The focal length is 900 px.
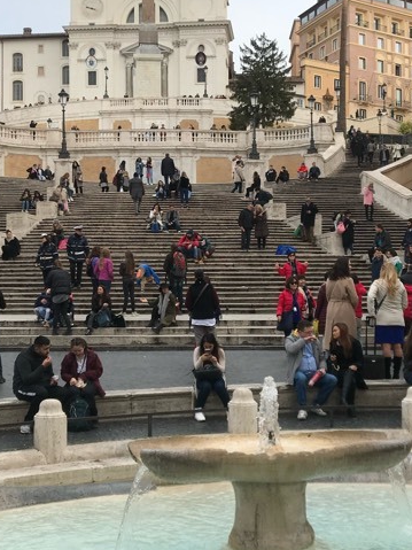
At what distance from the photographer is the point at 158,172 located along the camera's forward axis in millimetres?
51872

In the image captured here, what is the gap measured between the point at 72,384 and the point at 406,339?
4.21 meters

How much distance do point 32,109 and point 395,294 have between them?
57.5 m

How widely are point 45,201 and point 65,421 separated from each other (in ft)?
76.2

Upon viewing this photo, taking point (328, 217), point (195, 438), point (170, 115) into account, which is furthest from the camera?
point (170, 115)

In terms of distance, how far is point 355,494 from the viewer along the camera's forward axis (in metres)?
7.74

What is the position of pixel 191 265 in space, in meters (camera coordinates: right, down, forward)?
(-0.38, -0.23, 23.02)

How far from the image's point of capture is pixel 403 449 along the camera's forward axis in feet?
19.1

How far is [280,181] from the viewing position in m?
39.9

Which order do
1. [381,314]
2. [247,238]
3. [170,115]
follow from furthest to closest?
[170,115], [247,238], [381,314]

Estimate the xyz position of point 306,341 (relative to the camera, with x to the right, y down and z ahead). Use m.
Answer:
(1.26, 0.83, 11.18)

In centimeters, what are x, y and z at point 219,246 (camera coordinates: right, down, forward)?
(40, -83, 2609)

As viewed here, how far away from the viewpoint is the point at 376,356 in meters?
12.2

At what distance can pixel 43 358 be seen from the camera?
1028 centimetres

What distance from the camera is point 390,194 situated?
3273 cm

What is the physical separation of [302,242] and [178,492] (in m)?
19.1

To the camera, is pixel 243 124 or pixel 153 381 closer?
pixel 153 381

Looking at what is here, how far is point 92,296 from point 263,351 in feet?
15.7

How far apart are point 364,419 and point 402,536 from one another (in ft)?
13.4

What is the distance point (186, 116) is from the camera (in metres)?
62.4

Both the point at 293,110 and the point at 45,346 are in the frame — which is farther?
the point at 293,110

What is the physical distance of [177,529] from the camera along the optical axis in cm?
678
